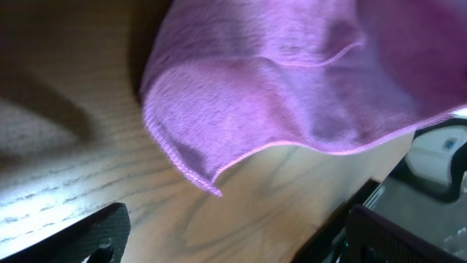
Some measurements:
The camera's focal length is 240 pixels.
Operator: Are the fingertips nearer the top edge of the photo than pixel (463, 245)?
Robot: Yes.
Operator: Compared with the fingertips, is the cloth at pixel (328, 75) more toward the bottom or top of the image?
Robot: Top.
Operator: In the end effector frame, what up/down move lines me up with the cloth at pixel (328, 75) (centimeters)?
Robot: 2.9 centimeters up.
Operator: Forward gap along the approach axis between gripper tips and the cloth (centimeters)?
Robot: 12.2 centimeters.
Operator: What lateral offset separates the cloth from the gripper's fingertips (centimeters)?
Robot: 7.6 centimeters to the right.
